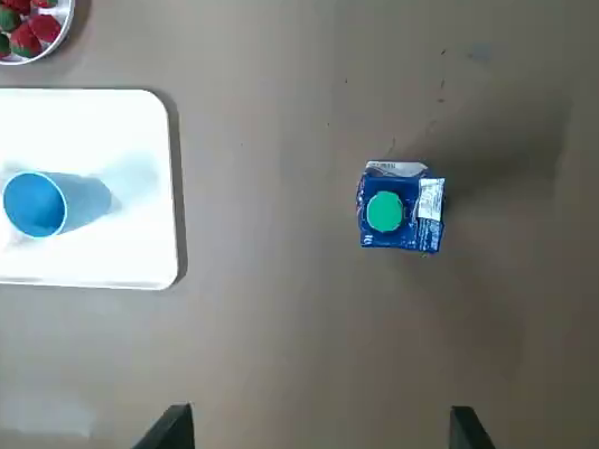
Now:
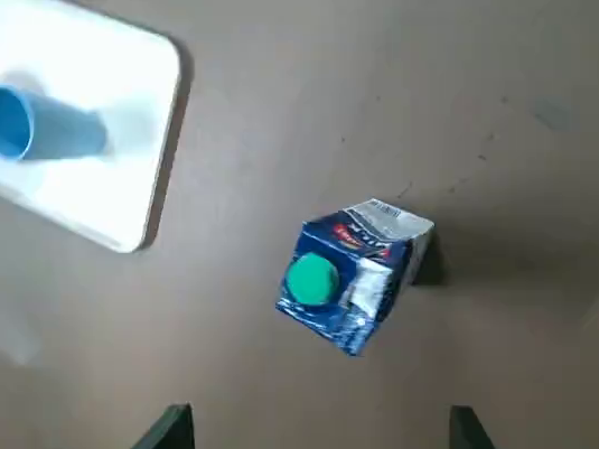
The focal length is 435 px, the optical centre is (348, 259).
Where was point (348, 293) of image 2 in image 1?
[415, 210]
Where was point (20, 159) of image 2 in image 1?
[59, 232]
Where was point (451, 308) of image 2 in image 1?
[458, 222]
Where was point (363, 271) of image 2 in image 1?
[423, 188]
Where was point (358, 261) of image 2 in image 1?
[419, 182]
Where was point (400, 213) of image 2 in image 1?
[395, 164]
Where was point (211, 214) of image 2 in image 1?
[234, 225]
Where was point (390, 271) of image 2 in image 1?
[442, 180]
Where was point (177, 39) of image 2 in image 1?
[154, 89]
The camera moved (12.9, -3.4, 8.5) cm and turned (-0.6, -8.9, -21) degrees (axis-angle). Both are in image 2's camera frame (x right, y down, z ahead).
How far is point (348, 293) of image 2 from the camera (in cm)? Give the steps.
Same point in image 1: (415, 210)
Lens distortion: small
With the camera's turn undone = (415, 210) rotated by (0.6, 8.9, 21) degrees = (500, 244)
Parallax in x = 500 - 348 = 152 px
Pixels from centre = 500 - 348 = 152 px
Depth = (focal length * move right - pixels from centre * move ahead) / parallax = (435 * 12.9 - 152 * 8.5) / 152 = (5611.5 - 1292) / 152 = 4319.5 / 152 = 28.4 cm
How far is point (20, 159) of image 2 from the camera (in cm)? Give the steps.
Same point in image 1: (59, 232)
Lens distortion: small
With the camera's turn undone = (59, 232) rotated by (0.6, 8.9, 21) degrees = (173, 148)
Parallax in x = 173 - 20 = 153 px
Pixels from centre = 173 - 348 = -175 px
Depth = (focal length * move right - pixels from centre * move ahead) / parallax = (435 * 12.9 - (-175) * 8.5) / 153 = (5611.5 - (-1487.5)) / 153 = 7099 / 153 = 46.4 cm
